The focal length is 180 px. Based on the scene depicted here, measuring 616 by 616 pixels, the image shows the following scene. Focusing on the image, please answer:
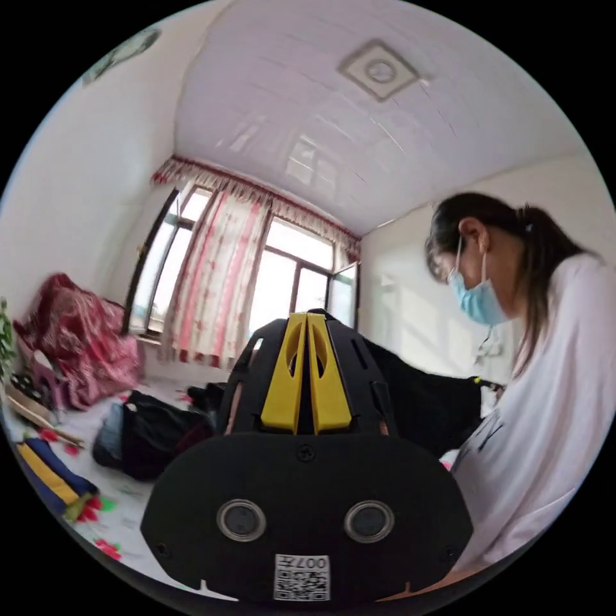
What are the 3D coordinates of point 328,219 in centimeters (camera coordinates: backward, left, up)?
(-331.4, -36.3, 187.6)

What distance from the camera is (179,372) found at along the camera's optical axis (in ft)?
6.047

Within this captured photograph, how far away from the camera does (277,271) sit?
9.589 feet

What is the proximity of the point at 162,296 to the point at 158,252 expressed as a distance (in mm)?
648

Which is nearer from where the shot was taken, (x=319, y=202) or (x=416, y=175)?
(x=416, y=175)

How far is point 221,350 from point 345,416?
2.440 metres

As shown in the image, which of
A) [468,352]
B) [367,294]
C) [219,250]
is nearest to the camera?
[468,352]

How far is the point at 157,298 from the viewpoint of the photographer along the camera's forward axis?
195.8 centimetres

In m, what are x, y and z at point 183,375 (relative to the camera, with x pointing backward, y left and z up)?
(-1.864, 1.636, -0.804)

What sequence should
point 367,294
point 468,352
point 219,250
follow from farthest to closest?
point 367,294
point 219,250
point 468,352

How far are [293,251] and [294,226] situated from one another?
0.487 m

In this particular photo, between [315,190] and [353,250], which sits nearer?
[315,190]

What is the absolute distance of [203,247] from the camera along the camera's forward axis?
2167 mm

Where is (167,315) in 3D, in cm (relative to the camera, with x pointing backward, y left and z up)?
(-180.2, 177.6, -3.9)

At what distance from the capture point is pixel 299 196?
281.5cm

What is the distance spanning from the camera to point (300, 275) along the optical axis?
319.9 cm

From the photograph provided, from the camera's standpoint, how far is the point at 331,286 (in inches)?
139.45

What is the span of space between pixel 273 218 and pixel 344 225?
1.509 metres

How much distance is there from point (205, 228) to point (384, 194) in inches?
113.22

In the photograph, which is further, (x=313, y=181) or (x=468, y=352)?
(x=313, y=181)

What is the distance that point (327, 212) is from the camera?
3152 mm

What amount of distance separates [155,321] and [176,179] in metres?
2.190

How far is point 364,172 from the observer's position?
2.109 m
